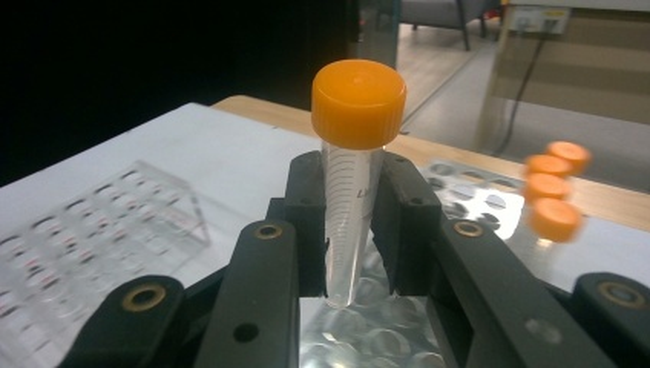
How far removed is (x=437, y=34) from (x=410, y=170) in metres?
4.019

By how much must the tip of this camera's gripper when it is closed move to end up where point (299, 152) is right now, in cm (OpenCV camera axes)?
(-4.2, -4.9, 33.8)

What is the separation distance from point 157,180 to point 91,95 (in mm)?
875

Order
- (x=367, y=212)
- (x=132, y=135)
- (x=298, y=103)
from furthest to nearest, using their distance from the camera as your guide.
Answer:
(x=298, y=103)
(x=132, y=135)
(x=367, y=212)

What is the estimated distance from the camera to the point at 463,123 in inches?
76.39

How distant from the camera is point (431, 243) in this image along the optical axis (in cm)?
7.8

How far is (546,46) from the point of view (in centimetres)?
119.7

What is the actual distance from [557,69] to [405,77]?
144.8 cm

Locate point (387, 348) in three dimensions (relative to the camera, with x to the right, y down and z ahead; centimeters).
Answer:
(3.0, 8.0, 16.0)

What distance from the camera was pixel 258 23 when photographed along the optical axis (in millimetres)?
1376

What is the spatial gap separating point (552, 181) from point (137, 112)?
3.941ft

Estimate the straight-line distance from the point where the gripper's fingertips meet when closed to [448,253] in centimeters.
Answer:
4.7

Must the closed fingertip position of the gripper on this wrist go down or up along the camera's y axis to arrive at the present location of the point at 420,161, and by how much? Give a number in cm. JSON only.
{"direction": "up", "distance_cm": 3.6}

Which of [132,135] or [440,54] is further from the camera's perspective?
[440,54]

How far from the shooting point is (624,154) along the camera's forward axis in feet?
5.256

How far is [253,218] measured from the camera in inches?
13.79

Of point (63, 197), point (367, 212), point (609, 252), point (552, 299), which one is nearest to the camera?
point (552, 299)

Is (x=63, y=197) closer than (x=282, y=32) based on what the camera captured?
Yes

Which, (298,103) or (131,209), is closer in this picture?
(131,209)

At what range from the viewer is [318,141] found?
0.471 m

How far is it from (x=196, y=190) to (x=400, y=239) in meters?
0.355

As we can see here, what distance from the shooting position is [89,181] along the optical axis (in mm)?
415

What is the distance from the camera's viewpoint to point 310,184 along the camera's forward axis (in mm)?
85

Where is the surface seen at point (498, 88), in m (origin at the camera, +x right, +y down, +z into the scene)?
(0.712, -0.391, 1.354)

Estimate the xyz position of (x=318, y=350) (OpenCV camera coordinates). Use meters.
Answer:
(-0.003, 0.081, 0.162)

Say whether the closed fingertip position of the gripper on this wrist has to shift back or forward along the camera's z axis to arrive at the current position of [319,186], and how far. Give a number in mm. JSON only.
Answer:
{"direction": "back", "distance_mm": 28}

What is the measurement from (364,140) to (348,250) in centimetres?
4.3
